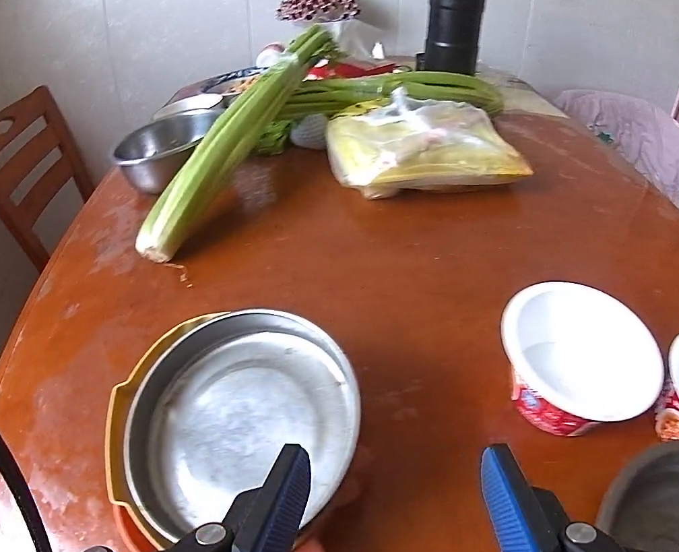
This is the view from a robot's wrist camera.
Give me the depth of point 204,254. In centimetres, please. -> 38.2 centimetres.
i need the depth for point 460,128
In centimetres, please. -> 45.4 centimetres.
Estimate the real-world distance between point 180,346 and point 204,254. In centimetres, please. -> 16.0 centimetres.
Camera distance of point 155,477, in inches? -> 7.9 inches.
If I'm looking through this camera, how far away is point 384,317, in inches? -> 12.1 inches.
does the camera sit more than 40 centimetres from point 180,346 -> No.
